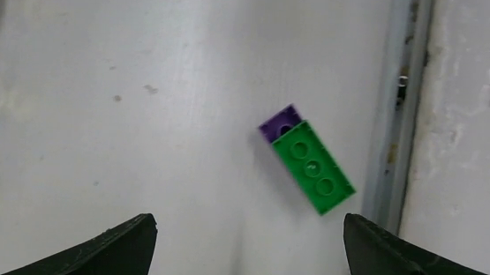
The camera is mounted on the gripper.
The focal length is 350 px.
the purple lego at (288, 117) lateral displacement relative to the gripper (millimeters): right by 27
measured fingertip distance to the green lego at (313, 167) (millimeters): 112
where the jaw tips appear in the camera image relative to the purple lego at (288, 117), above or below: below
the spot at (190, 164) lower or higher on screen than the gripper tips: higher
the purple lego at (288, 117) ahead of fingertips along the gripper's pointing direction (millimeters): 118
